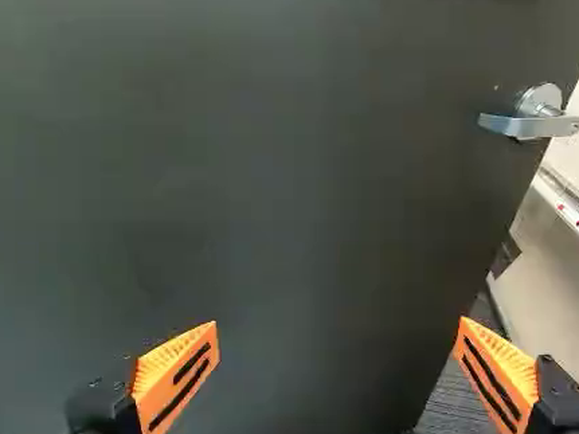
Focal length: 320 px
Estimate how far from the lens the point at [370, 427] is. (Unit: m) 0.856 meters
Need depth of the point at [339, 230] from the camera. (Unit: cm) 47.8 centimeters
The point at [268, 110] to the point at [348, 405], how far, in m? 0.718 meters
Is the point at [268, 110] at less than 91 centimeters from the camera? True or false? true
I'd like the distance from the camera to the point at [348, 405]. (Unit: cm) 74.9 centimeters
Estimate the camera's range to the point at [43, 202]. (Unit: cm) 37.3 centimeters
